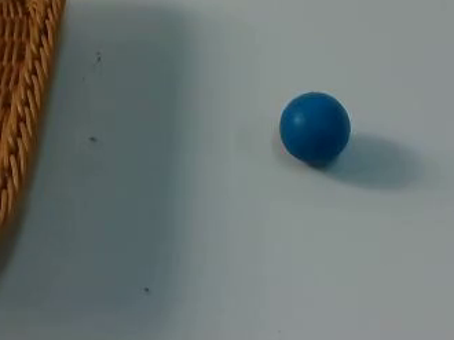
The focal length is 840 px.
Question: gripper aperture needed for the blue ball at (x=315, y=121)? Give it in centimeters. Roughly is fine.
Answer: 4 centimeters

